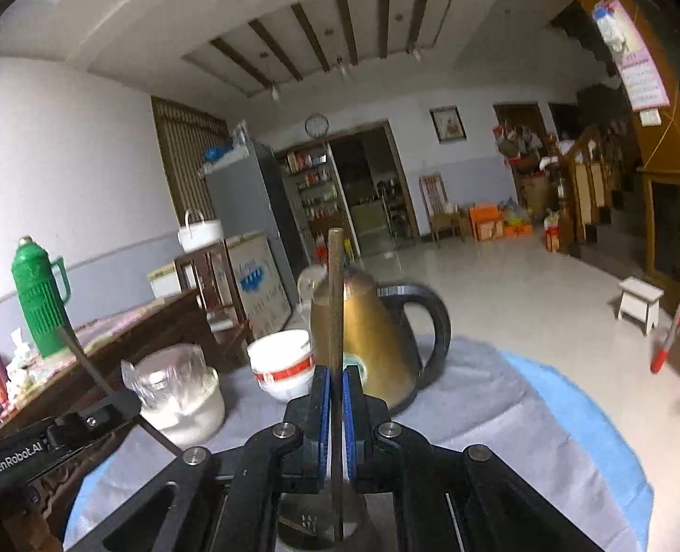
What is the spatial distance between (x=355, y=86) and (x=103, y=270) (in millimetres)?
4243

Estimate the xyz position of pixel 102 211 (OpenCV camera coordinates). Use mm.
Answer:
(-1590, -471, 1438)

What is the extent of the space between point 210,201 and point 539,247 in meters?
3.72

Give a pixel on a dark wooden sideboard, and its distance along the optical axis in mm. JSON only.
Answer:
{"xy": [106, 356], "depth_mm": 485}

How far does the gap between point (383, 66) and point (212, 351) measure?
4311 mm

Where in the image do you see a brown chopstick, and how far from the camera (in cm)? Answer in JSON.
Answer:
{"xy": [335, 304], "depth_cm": 13.3}

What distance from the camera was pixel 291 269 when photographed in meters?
2.93

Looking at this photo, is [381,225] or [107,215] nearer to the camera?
[107,215]

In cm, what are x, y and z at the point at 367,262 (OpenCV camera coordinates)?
(38.9, -18.7, 408.3)

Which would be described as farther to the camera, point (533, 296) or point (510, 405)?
point (533, 296)

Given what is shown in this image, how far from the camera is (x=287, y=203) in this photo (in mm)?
3317

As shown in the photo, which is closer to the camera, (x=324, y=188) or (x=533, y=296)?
(x=533, y=296)

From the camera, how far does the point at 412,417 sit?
1.239ft

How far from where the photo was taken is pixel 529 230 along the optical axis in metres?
3.38

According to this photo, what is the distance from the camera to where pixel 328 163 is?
4.46 metres

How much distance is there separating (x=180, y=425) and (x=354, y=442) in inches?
17.47

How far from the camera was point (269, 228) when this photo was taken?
9.242ft

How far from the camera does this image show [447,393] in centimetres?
40.5

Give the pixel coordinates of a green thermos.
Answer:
[37,290]

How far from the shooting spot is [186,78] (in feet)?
7.13
